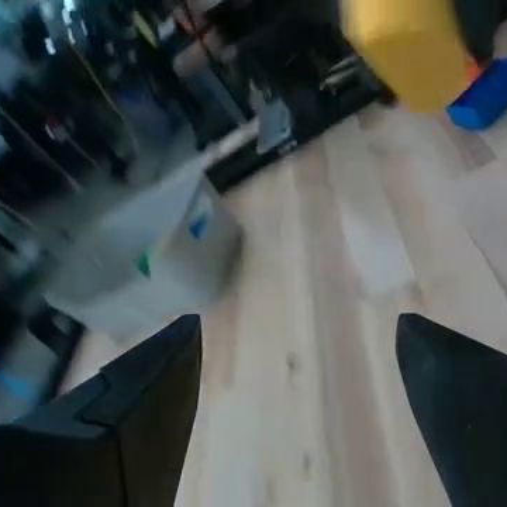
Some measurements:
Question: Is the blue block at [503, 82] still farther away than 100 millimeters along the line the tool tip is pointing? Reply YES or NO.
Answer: YES.

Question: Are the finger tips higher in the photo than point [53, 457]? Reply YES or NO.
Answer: YES.

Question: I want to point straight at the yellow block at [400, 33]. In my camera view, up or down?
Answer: Up.

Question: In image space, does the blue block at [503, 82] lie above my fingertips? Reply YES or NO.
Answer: YES.

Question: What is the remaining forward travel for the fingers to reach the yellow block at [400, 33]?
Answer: 31 millimeters.

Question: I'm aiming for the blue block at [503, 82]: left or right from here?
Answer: Right.

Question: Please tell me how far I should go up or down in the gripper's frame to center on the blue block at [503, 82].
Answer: Up 64 millimeters.

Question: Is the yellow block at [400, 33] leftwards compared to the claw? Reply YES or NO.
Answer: NO.

